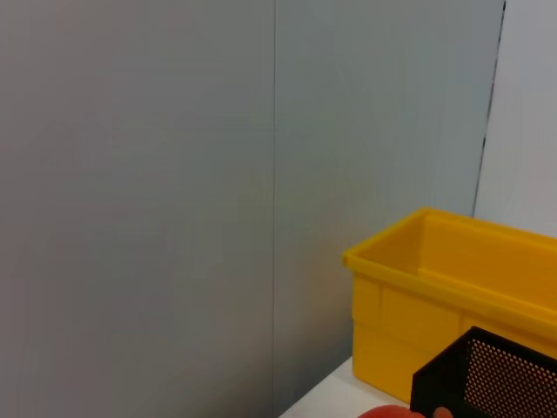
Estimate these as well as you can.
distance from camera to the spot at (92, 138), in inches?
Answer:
~11.4 inches
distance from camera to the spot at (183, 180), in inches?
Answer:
~13.5 inches
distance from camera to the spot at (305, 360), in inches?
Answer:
~19.9 inches
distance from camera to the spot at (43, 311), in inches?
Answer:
~11.7 inches
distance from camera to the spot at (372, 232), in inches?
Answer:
~21.1 inches
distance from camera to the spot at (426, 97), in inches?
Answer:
~21.5 inches
